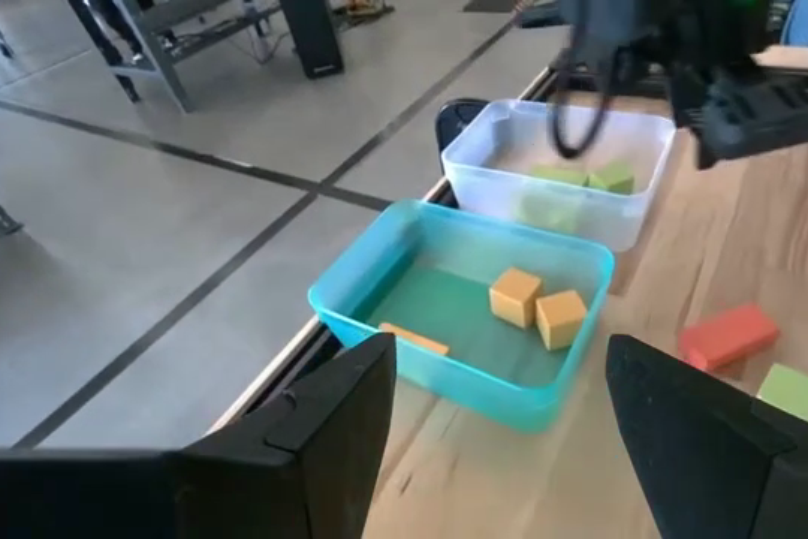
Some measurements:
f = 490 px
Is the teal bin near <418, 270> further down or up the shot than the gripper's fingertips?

Up.

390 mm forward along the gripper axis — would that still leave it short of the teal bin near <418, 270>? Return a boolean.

False

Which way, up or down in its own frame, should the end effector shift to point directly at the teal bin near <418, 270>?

Down.

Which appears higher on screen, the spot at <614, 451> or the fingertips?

The fingertips.

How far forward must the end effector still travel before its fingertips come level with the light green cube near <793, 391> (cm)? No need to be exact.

14 cm.

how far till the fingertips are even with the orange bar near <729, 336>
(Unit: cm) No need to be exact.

20 cm.

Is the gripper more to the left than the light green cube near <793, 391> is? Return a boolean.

True

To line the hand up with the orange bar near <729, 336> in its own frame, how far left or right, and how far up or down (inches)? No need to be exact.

Right by 7 in / down by 4 in.

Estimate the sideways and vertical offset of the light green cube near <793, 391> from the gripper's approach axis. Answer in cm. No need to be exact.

Right by 18 cm / down by 10 cm.

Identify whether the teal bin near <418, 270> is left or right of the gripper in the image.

Left.

